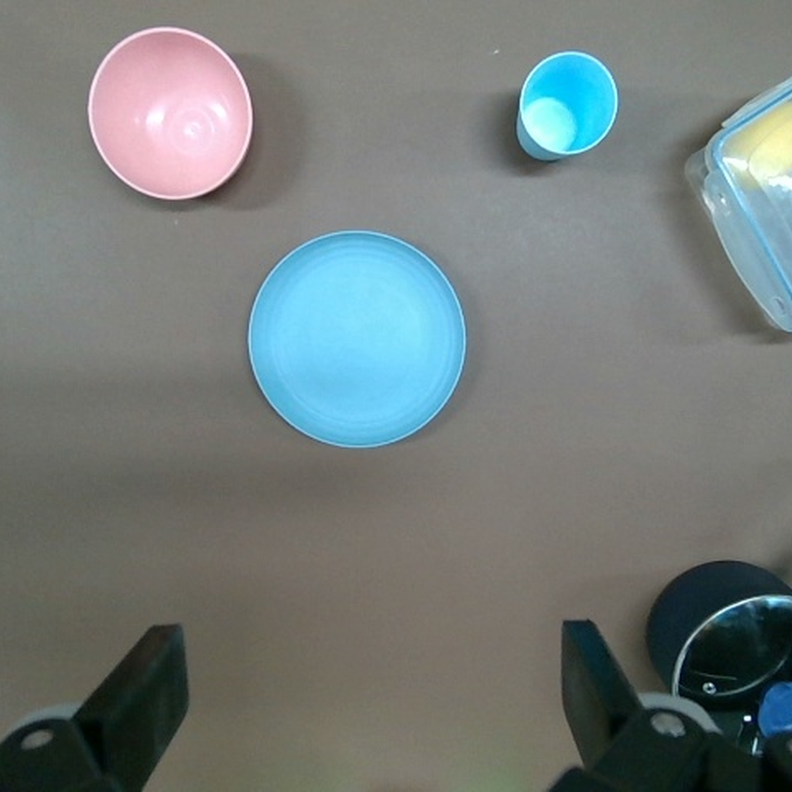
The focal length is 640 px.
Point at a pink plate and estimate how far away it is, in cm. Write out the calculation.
Pixel: (170, 108)
Opposite edges: (89, 113), (251, 113)
Size in pixels = 251 - 89 = 162 px
True size ≈ 13.4 cm
Distance from the camera = focal length · true size / size in pixels = 640 · 13.4 / 162 = 52.9 cm
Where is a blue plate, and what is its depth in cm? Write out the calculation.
Pixel: (357, 329)
Opposite edges: (249, 339), (464, 339)
Size in pixels = 464 - 249 = 215 px
True size ≈ 20.3 cm
Distance from the camera = focal length · true size / size in pixels = 640 · 20.3 / 215 = 60.4 cm
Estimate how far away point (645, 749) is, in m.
0.098
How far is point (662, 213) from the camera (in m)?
0.596
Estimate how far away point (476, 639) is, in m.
0.664
